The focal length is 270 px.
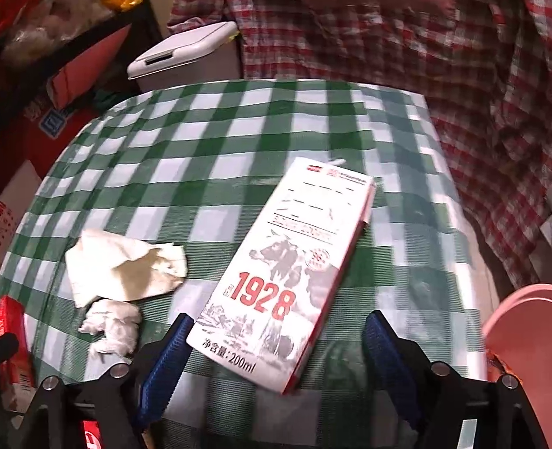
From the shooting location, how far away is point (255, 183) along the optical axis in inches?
7.82

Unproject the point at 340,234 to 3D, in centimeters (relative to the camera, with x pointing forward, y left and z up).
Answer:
(12.1, -3.0, -0.4)

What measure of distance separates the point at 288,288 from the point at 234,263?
0.03 m

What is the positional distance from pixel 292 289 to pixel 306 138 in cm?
15.4

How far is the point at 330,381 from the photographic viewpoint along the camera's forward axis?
11.5 cm

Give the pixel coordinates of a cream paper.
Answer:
[124,264]

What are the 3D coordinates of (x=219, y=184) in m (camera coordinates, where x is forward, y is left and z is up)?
(0.204, 0.044, 0.032)

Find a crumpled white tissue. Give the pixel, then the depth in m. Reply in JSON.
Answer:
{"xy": [113, 325], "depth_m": 0.124}

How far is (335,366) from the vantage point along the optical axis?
11.9 centimetres

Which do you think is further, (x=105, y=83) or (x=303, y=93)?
(x=105, y=83)

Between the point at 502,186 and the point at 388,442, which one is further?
the point at 502,186

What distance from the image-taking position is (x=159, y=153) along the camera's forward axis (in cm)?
24.2

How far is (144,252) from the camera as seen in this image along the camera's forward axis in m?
0.14

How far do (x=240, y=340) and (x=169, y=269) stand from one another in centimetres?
7.6

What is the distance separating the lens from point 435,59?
1.113ft

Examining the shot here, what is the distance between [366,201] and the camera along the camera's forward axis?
0.13 m

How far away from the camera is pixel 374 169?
0.19 m

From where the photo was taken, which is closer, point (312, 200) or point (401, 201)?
point (312, 200)

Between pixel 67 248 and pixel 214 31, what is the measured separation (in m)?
0.50
